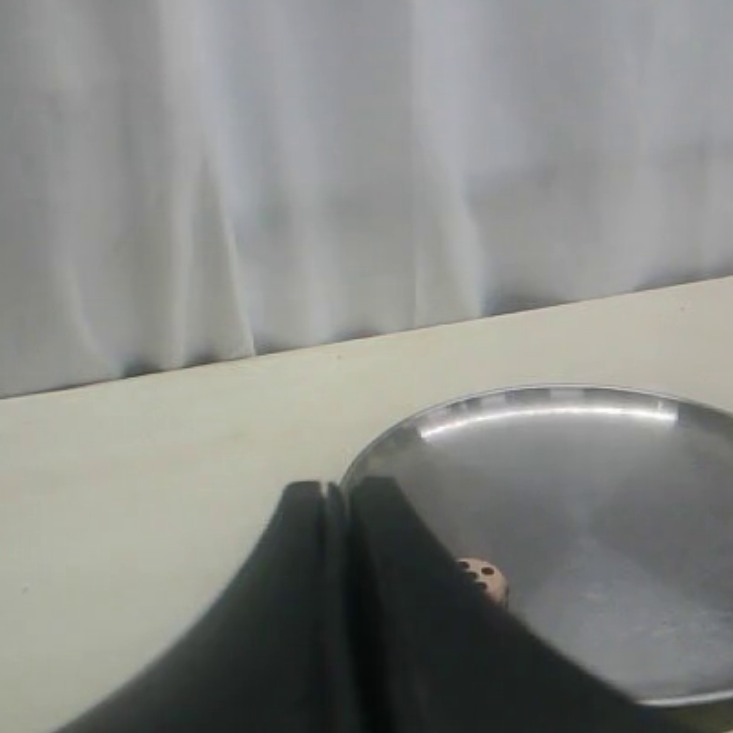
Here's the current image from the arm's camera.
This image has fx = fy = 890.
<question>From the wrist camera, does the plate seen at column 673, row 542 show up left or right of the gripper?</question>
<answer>right</answer>
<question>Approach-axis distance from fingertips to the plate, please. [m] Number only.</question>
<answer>0.274</answer>
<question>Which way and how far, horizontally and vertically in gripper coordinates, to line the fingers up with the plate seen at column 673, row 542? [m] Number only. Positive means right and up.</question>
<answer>[0.160, -0.170]</answer>
